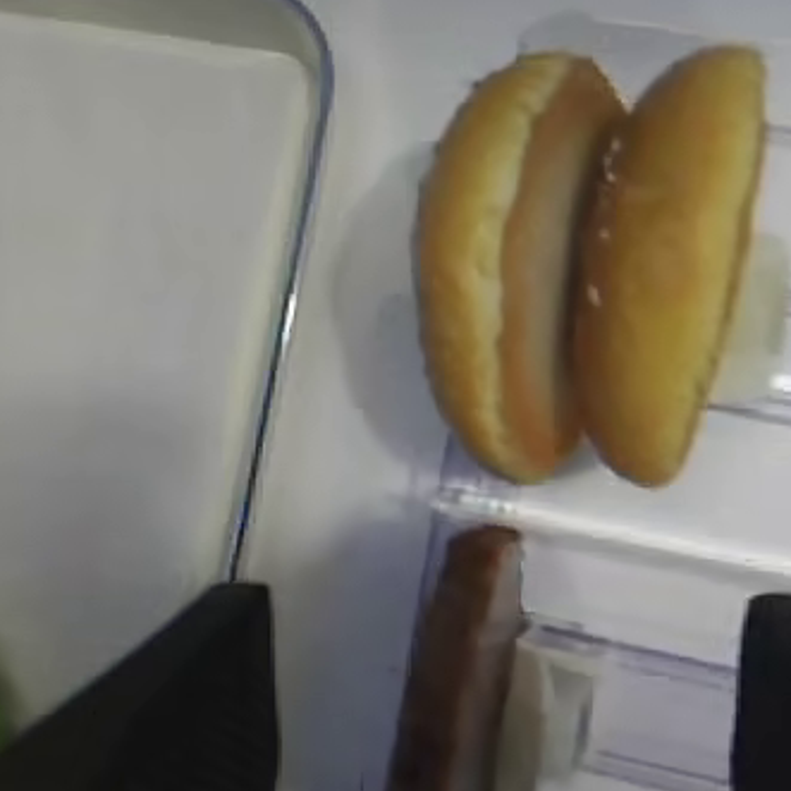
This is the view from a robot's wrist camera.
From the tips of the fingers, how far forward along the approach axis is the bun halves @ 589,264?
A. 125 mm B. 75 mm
A.
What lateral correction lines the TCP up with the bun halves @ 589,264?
Right: 15 mm.
